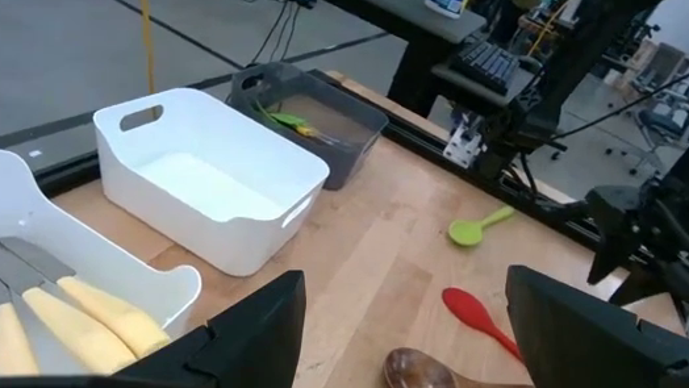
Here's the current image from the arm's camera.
### is the surface at (414, 339) closer than 28 centimetres to the camera
True or false?
False.

### So how far away from us is the surface at (49, 187) in this picture in centimetres? Tell me briefly.
The camera is separated from the surface at (49, 187) by 39.2 centimetres.

### What's the range from the camera to the surface at (316, 163) in centimetres? Tell me briefly.
The distance from the camera to the surface at (316, 163) is 45.0 centimetres.

### I want to know how far the surface at (466, 380) is from the surface at (45, 19). Measure in centimetres. Tell me briefly.
The surface at (466, 380) and the surface at (45, 19) sit about 321.3 centimetres from each other.

### What is the true 3D distance from the surface at (166, 25) to the surface at (393, 254) in centimetres? Tell me briefly.
The distance separating the surface at (166, 25) and the surface at (393, 254) is roughly 325.5 centimetres.

### What's the range from the camera to the surface at (45, 19) in centimetres? Tell me briefly.
The camera is separated from the surface at (45, 19) by 265.1 centimetres.

